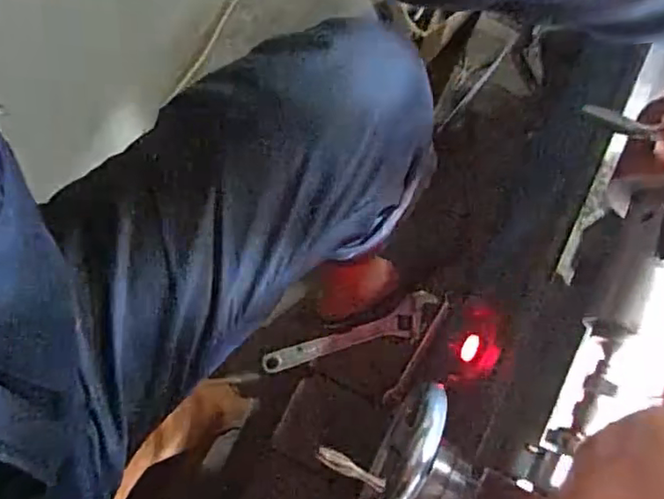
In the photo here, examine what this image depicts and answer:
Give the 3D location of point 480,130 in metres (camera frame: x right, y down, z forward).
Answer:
(0.266, -0.214, 1.073)

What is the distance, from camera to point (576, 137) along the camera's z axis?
1.00 meters

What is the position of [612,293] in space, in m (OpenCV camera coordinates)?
(0.174, 0.027, 0.371)

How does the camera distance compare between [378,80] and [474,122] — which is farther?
[474,122]

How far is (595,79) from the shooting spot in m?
1.00

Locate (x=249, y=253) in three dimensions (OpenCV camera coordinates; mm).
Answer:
(-64, 3, 468)

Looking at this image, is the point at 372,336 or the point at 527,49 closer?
the point at 372,336

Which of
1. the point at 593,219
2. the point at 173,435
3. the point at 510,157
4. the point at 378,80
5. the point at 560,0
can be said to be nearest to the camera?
the point at 560,0

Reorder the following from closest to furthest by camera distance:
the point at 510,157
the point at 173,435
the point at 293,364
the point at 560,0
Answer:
the point at 560,0 < the point at 173,435 < the point at 293,364 < the point at 510,157

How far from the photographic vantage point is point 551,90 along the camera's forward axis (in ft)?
3.40

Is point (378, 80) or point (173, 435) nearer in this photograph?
point (378, 80)

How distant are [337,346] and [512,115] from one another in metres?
0.51

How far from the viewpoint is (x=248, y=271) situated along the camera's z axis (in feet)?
1.55

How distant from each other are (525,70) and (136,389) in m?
0.88

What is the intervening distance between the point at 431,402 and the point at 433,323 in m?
0.48

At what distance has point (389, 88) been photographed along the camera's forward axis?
0.45 meters

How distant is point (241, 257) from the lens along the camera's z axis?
0.47 meters

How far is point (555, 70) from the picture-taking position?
103.6 cm

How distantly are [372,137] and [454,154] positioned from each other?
25.88 inches

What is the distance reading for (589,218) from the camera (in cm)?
56.6

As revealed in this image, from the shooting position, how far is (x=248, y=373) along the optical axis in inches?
40.52

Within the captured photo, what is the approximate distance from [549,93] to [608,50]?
0.11m

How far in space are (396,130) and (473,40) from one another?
72.3cm
